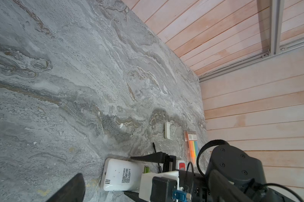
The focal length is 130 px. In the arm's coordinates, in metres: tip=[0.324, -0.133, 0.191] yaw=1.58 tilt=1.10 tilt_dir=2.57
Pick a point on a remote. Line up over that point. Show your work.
Remote: at (120, 176)
Where the gripper would land: (64, 170)
Offset right in the picture ~ 0.100 m
Offset up in the picture ~ -0.015 m
Picture right, in the arm's axes = (cos(yaw), sin(yaw)) = (cos(1.58), sin(1.58)) = (-0.009, 1.000)
Picture up, in the arm's axes = (-sin(yaw), cos(yaw)) = (-1.000, -0.009)
Move = offset right * picture right + offset up * picture up = 0.100 * (-0.009, 1.000) + (-0.015) * (-1.000, -0.009) = (0.014, 0.100) m
New position = tip + move = (0.324, -0.133) + (0.014, 0.100) = (0.338, -0.033) m
Distance to move = sqrt(0.014**2 + 0.100**2) = 0.101 m
Lined up before moving (within 0.02 m)? 0.101 >= 0.02, so no
